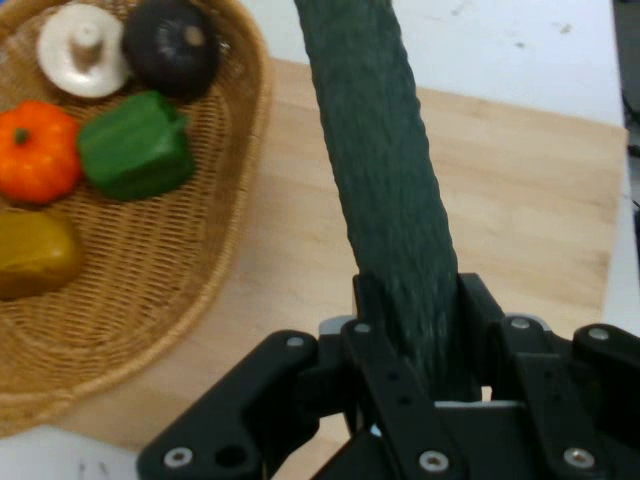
quick check: the orange pumpkin at <39, 151> or the cucumber at <385, 191> closer to cam? the cucumber
Camera-to-yellow-brown pepper at <35, 252> range? Round it. 45 cm
Tell me the distance from the viewpoint to the wooden cutting board at <520, 200>. Round it. 50 cm
